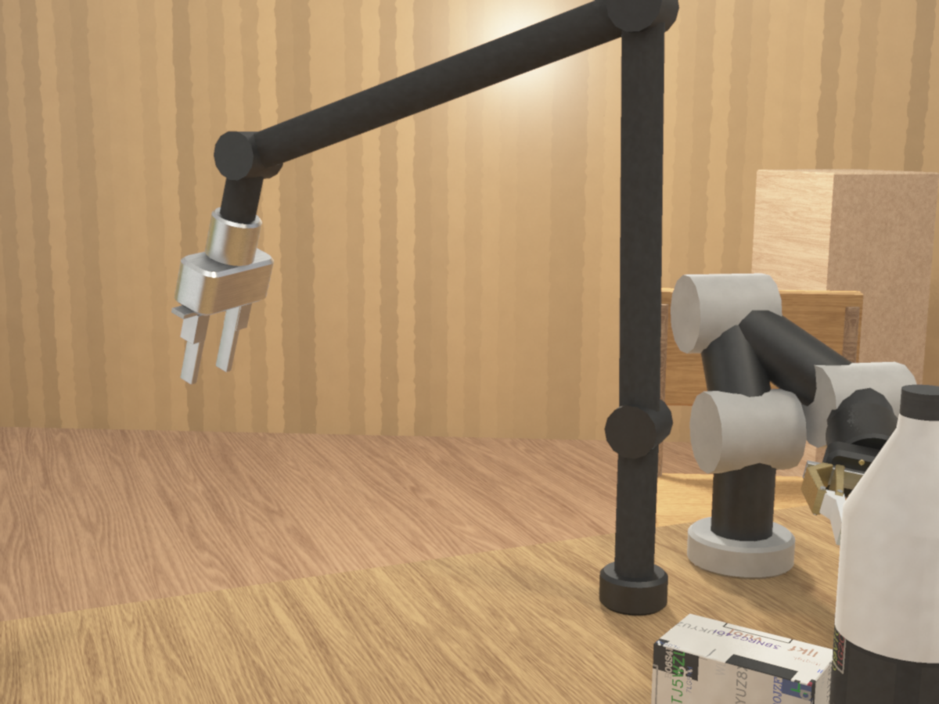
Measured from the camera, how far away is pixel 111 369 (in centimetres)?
450.4

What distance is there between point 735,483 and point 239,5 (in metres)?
3.504

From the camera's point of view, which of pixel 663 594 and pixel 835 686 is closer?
pixel 835 686

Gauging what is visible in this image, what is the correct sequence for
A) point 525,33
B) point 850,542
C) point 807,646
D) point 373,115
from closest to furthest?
point 850,542 → point 807,646 → point 525,33 → point 373,115

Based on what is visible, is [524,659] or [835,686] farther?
[524,659]

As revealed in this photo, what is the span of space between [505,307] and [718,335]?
3124 millimetres

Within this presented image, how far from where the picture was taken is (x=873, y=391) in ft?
3.856

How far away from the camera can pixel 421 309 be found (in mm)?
4386

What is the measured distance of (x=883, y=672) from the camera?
68.9cm

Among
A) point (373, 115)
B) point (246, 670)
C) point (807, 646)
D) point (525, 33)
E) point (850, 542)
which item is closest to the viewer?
point (850, 542)

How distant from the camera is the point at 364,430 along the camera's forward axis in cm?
448.8

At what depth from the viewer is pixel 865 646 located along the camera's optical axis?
27.37 inches

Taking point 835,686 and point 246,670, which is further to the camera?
point 246,670

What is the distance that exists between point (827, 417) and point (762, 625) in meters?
0.231

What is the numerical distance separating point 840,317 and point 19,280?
330.8 centimetres

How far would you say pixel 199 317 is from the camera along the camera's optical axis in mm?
1267

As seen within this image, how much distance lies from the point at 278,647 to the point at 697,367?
4.795 feet

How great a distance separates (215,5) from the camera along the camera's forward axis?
4.225 metres

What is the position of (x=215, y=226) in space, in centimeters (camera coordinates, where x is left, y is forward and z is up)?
(27.6, 124.3, 13.6)

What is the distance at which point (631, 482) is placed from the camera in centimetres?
110.8

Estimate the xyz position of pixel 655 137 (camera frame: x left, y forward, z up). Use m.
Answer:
(-0.171, 1.051, 0.197)

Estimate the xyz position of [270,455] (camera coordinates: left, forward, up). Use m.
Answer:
(0.729, 4.190, -0.380)

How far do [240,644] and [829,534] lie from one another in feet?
2.325
